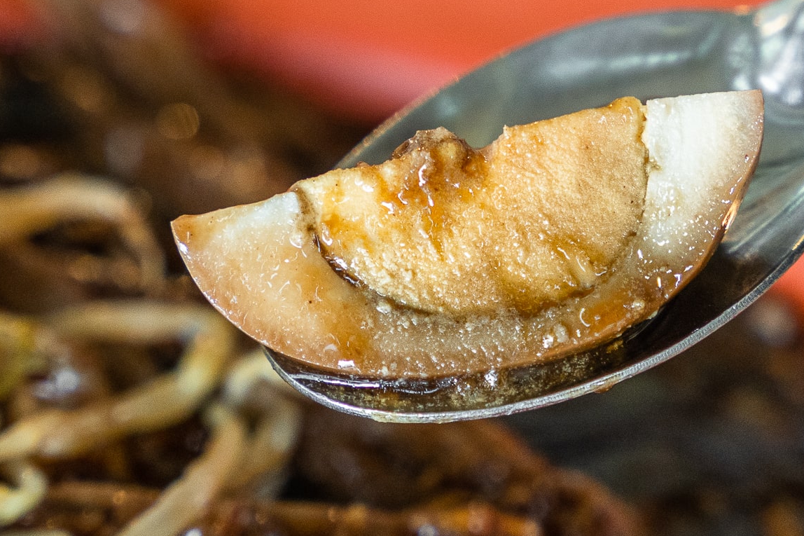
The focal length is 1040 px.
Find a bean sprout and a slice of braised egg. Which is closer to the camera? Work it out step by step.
Bean sprout: at (130, 403), depth ≈ 10.6 cm
Slice of braised egg: at (484, 242), depth ≈ 7.4 cm
Compare the depths: 7.4 < 10.6
Answer: slice of braised egg
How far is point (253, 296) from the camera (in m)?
0.074
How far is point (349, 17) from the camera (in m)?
0.144
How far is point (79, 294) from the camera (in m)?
0.118
